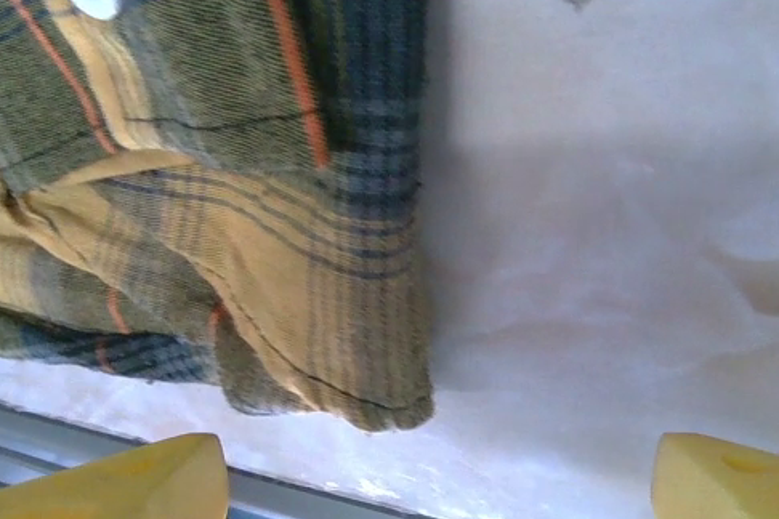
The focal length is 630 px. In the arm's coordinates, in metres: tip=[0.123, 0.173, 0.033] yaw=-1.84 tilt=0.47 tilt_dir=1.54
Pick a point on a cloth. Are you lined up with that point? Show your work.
Cloth: pixel (170, 186)
Spot straight below the gripper: (502, 357)
Gap right in the image ≈ -0.060 m
Gap up in the image ≈ 0.026 m
Image right, in the arm's axes = (cos(yaw), sin(yaw)) = (cos(-1.84), sin(-1.84)) = (-0.266, -0.964)
Image up, in the arm's axes = (-sin(yaw), cos(yaw)) = (0.964, -0.266)
Move = gap right × image right + gap up × image up = -0.060 × (-0.266, -0.964) + 0.026 × (0.964, -0.266) = (0.041, 0.051) m
Goal = tip + move = (0.123, 0.173) + (0.041, 0.051) = (0.164, 0.224) m
Distance to move = √(0.041² + 0.051²) = 0.065 m
Lined up (within 0.02 m)? 0.065 ≥ 0.02, so no
